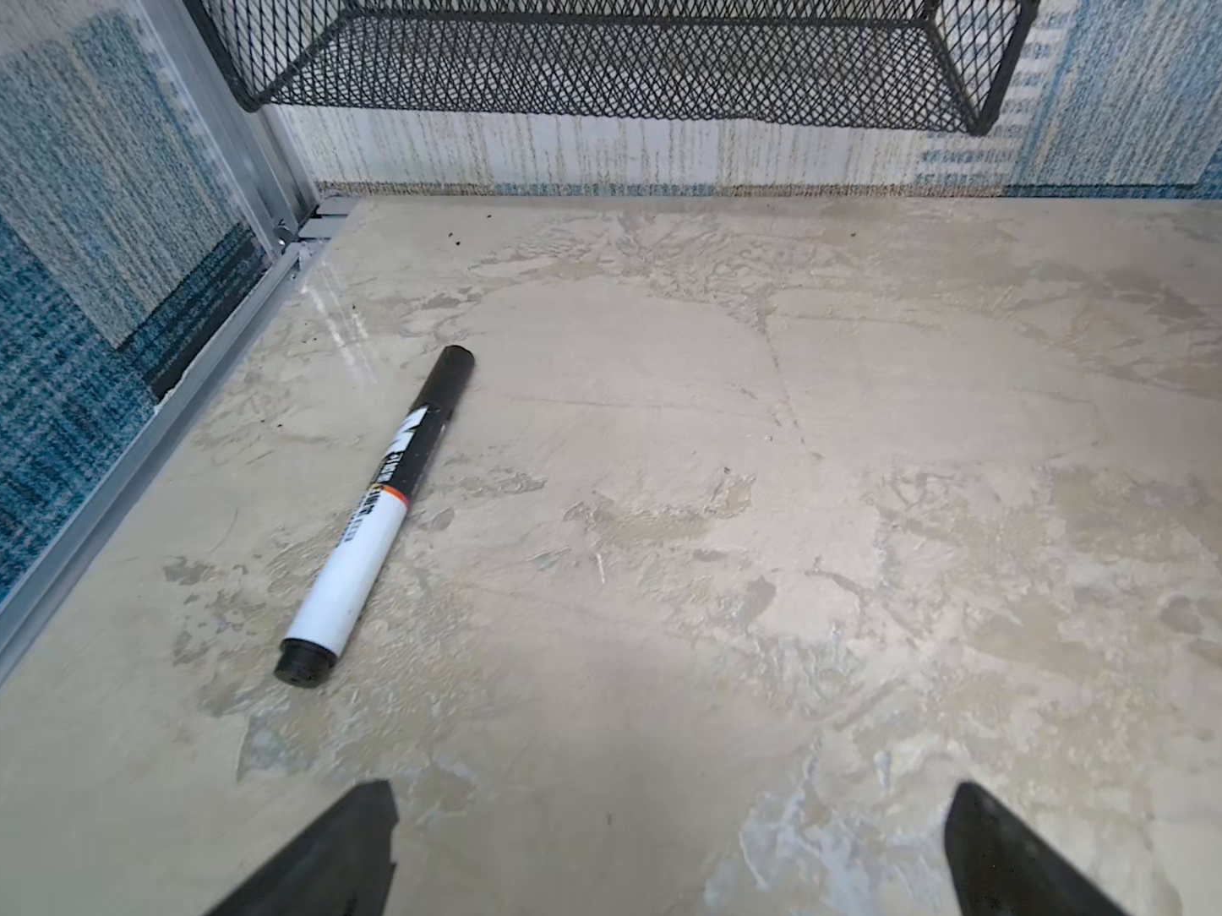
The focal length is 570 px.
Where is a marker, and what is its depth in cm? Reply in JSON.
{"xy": [317, 639], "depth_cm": 17.2}
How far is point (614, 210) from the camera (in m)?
0.360
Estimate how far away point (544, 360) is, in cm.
27.2
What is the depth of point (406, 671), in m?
0.180
